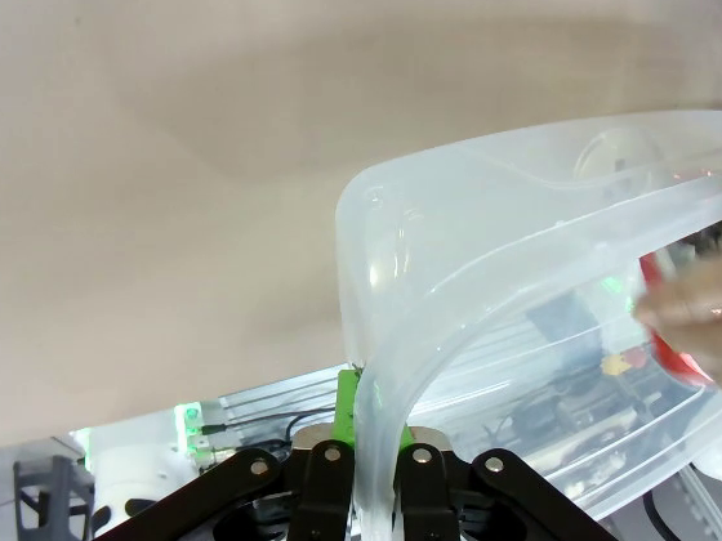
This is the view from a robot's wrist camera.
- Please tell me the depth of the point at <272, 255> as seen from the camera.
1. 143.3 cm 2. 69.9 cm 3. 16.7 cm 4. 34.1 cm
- 4
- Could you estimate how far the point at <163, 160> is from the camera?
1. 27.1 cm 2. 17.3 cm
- 1
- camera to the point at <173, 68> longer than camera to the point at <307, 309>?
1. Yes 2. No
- 2
